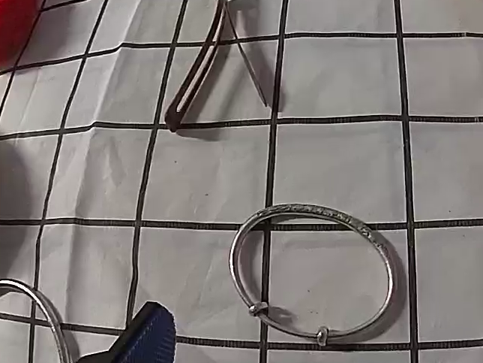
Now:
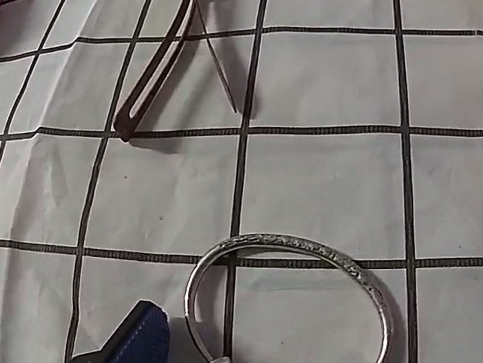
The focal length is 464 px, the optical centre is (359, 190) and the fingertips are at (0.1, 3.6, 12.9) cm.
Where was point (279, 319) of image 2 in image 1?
[306, 271]
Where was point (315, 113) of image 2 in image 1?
[332, 106]
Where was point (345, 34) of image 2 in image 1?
[355, 38]
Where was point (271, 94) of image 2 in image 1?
[294, 90]
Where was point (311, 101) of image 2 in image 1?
[328, 96]
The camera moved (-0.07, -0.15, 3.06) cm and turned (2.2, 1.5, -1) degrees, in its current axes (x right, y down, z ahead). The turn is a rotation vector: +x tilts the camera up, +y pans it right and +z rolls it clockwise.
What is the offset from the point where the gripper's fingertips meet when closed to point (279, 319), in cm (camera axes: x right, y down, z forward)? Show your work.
In image 1: (306, 271)
Lens distortion: too large to triangulate
Depth by eye ≈ 11.2 cm
Right of the camera = (x − centre x) × depth ÷ focal length = (279 − 359) × 11.2 ÷ 464 = -1.9 cm
Down from the camera = (y − centre y) × depth ÷ focal length = (319 − 190) × 11.2 ÷ 464 = 3.1 cm
From the fingertips = (right, down, depth) − fingertips = (-1.9, 3.1, 11.2) − (0.1, 3.6, 12.9) = (-2.0, -0.5, -1.7) cm
Between the fingers? maybe
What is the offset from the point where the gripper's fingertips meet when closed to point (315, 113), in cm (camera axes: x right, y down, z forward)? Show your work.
In image 1: (332, 106)
Lens distortion: too large to triangulate
Depth by eye ≈ 13.5 cm
Right of the camera = (x − centre x) × depth ÷ focal length = (315 − 359) × 13.5 ÷ 464 = -1.3 cm
Down from the camera = (y − centre y) × depth ÷ focal length = (113 − 190) × 13.5 ÷ 464 = -2.2 cm
From the fingertips = (right, down, depth) − fingertips = (-1.3, -2.2, 13.5) − (0.1, 3.6, 12.9) = (-1.4, -5.8, 0.6) cm
Between the fingers? no
